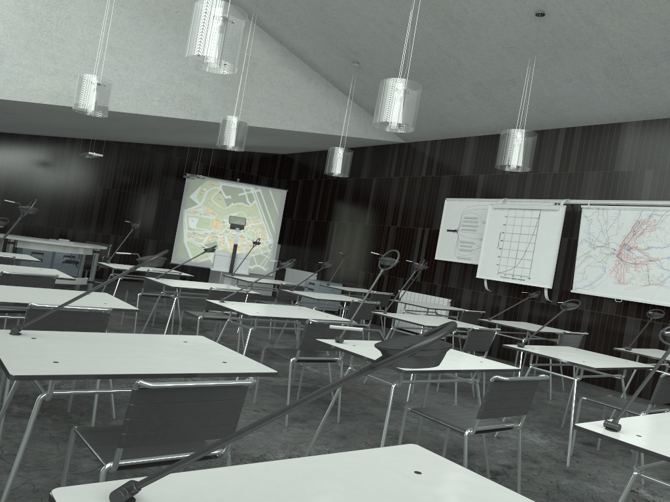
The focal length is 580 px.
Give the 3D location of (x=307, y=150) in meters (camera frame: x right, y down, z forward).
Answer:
(-0.59, -2.14, 12.35)

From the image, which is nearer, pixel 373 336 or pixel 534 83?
pixel 534 83

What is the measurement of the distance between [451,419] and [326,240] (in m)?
8.88

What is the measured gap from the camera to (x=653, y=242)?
258 inches

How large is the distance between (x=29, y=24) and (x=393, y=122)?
462cm

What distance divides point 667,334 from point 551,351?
192 centimetres

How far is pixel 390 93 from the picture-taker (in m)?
4.74

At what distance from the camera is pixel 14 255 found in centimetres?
588

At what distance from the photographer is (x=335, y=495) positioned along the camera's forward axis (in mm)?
1156

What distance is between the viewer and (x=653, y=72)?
6.17 meters

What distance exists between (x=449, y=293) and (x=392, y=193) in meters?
2.27

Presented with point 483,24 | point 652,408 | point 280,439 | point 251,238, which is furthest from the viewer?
point 251,238

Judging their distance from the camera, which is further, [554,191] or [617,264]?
[554,191]

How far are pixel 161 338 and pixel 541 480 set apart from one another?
2.35 metres

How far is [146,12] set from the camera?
24.4 ft

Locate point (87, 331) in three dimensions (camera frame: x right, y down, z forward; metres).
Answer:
(-1.24, 0.40, 2.91)

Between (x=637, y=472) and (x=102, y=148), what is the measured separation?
35.8 ft

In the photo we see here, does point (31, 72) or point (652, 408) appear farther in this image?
point (31, 72)

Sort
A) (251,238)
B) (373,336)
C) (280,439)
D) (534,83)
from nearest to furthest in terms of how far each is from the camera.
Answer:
1. (280,439)
2. (534,83)
3. (373,336)
4. (251,238)

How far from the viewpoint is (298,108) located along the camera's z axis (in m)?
8.86

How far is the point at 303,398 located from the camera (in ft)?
3.04

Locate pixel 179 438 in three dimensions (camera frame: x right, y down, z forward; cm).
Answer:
(-48, 58, 178)

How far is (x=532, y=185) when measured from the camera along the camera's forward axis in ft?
26.5
